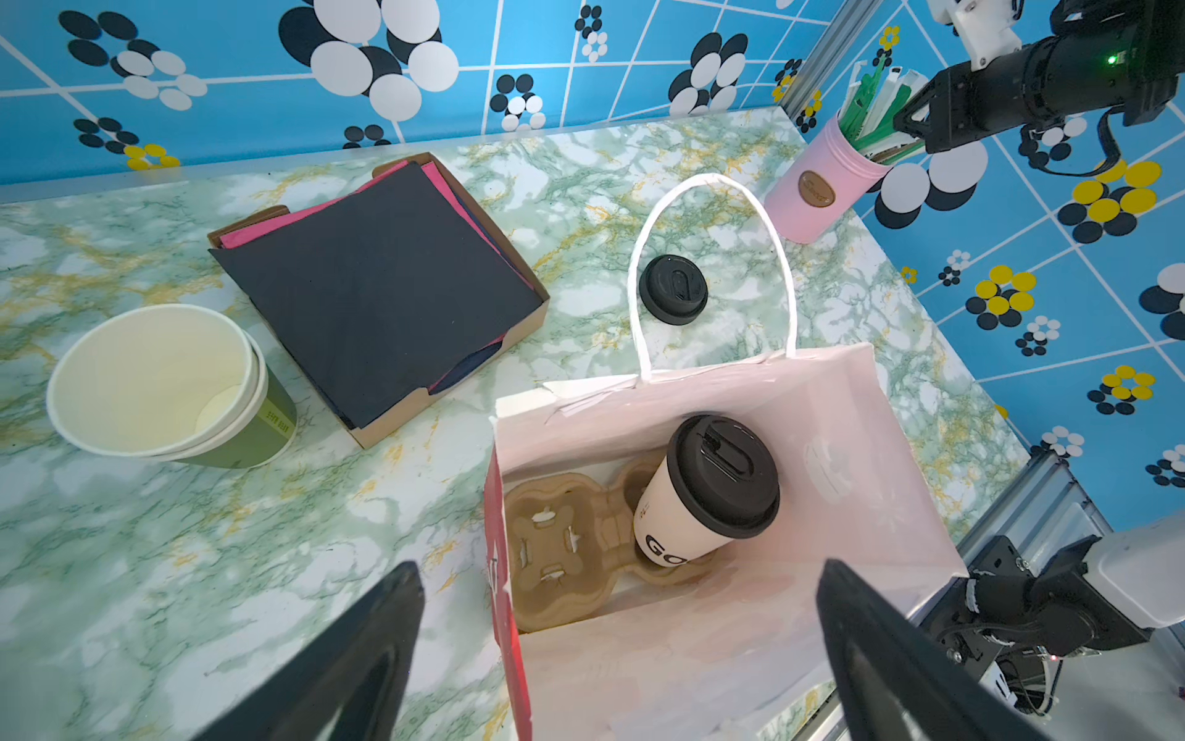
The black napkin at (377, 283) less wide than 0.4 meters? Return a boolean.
true
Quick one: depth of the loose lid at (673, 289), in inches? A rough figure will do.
18 inches
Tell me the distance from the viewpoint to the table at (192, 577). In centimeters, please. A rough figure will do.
27 centimeters
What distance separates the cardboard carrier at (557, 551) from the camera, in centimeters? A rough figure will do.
33 centimeters
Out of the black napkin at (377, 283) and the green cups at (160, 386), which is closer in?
the green cups
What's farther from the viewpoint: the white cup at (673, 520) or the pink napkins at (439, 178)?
the pink napkins
